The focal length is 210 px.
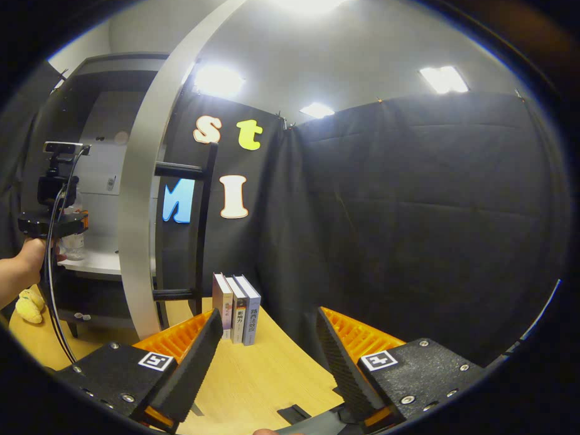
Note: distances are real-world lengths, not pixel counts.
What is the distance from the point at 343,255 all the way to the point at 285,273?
0.332m

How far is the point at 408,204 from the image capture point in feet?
2.322

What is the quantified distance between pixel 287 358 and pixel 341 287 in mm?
472

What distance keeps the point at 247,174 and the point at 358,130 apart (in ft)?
2.358

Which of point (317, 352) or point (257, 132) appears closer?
point (317, 352)

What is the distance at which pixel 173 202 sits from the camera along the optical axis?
2.889ft

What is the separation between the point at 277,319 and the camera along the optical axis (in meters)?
1.010

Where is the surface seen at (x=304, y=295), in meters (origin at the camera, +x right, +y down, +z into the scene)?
(0.082, 0.465, 0.992)

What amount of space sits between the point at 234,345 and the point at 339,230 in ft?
2.361

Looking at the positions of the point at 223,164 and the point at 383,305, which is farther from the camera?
the point at 223,164

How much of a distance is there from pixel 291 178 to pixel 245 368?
1.107m

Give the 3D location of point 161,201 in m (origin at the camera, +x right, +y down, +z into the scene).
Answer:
(-0.258, -0.038, 0.347)

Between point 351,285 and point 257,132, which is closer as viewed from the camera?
point 351,285

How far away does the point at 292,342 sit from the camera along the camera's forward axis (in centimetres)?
60.2

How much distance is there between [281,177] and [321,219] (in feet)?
1.387

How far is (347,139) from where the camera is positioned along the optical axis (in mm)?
991

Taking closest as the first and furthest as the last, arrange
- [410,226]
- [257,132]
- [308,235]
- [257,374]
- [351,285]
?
[257,374]
[410,226]
[351,285]
[308,235]
[257,132]

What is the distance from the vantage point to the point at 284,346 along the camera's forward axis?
22.63 inches

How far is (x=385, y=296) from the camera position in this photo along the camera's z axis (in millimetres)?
723

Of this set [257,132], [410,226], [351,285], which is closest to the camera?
[410,226]

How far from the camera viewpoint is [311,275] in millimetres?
990

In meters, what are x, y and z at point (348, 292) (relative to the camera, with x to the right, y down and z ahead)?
(0.280, 0.397, 0.860)

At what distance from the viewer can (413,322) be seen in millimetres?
593
